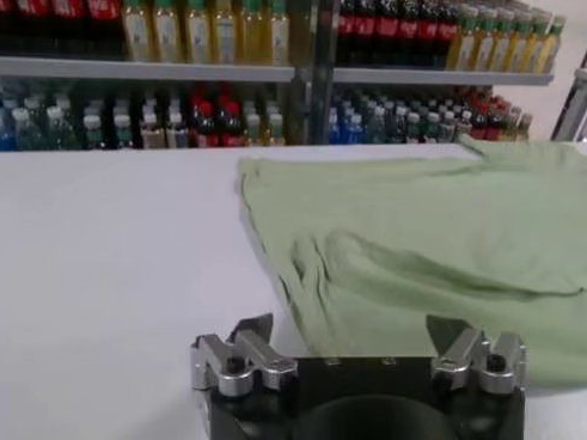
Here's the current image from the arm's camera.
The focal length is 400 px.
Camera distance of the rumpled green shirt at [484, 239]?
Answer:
36.9 centimeters.
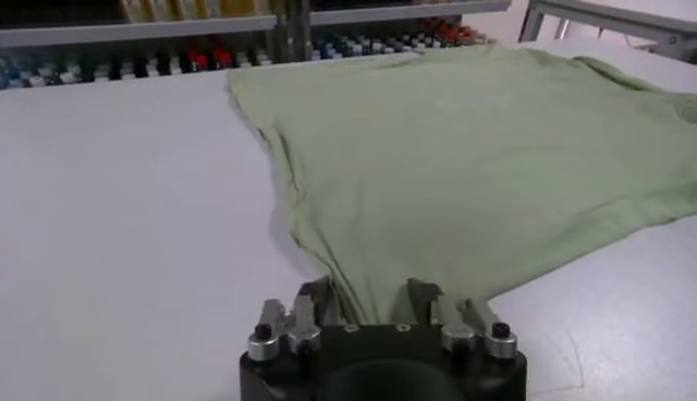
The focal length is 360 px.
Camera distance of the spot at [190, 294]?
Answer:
22.4 centimeters.
